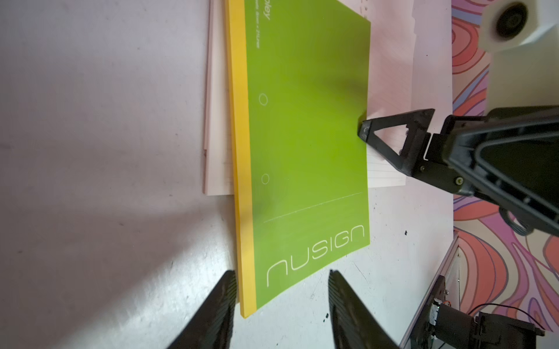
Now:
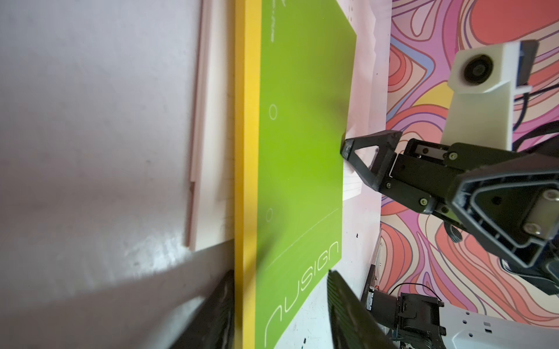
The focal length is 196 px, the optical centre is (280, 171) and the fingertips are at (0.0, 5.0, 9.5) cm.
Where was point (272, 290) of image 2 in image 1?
[273, 243]
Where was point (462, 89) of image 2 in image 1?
[496, 46]
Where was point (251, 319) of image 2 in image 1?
[250, 257]
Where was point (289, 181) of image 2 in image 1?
[289, 157]
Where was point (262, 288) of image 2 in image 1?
[260, 237]
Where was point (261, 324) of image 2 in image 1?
[261, 266]
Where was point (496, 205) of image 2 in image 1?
[525, 165]
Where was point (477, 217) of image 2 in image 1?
[492, 178]
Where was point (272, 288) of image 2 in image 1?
[273, 241]
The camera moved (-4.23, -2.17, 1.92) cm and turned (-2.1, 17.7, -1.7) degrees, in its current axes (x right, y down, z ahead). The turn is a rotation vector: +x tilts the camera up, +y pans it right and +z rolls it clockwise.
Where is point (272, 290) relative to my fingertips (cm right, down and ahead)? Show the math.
In image 1: (273, 243)
Lens distortion: small
Corrected for the turn = (273, 243) rotated by (2.1, -17.7, 1.7) degrees = (208, 238)
Parallax in x = 208 - 272 = -64 px
Pixels from centre = 208 - 280 = -72 px
Depth = (focal length × move right - pixels from centre × move ahead) / parallax = (196 × (-4.23) - (-72) × 1.92) / (-64) = (-829.08 - (-138.24)) / (-64) = -690.84 / (-64) = 10.8 cm
Right of the camera ≈ -0.5 cm
Down from the camera ≈ 6.2 cm
From the fingertips = (right, down, depth) - fingertips = (-0.5, 6.2, 10.8) - (0.0, 5.0, 9.5) = (-0.5, 1.2, 1.3) cm
Between the fingers? maybe
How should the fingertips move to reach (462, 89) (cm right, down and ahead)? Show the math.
In image 1: (496, 46)
Lens distortion: small
Corrected for the turn = (496, 46) rotated by (2.1, -17.7, 1.7) degrees = (399, 70)
Parallax in x = 399 - 462 = -63 px
Pixels from centre = 399 - 280 = 119 px
Depth = (focal length × move right - pixels from centre × move ahead) / parallax = (196 × (-4.23) - 119 × 1.92) / (-63) = (-829.08 - 228.48) / (-63) = -1057.56 / (-63) = 16.8 cm
Right of the camera ≈ 15.7 cm
Down from the camera ≈ -6.7 cm
From the fingertips = (right, down, depth) - fingertips = (15.7, -6.7, 16.8) - (0.0, 5.0, 9.5) = (15.7, -11.7, 7.3) cm
Between the fingers? no
